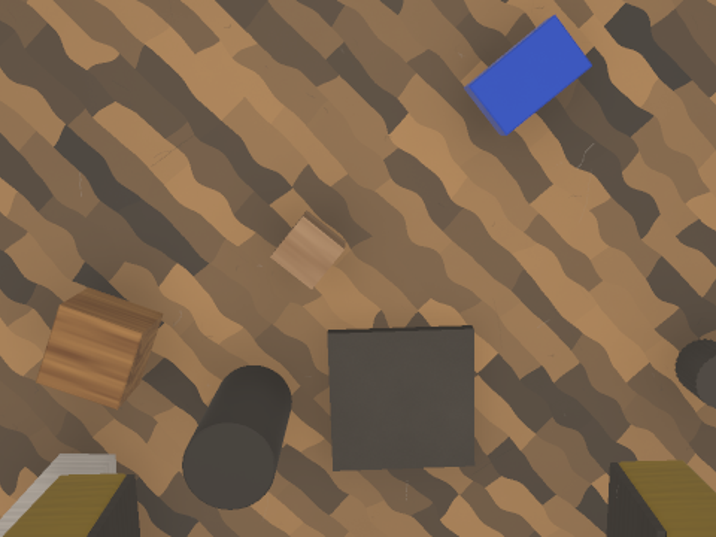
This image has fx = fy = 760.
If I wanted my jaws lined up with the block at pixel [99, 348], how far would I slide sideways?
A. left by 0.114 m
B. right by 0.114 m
A. left by 0.114 m
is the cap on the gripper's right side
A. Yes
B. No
A. Yes
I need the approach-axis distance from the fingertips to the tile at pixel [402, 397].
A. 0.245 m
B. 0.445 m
A. 0.245 m
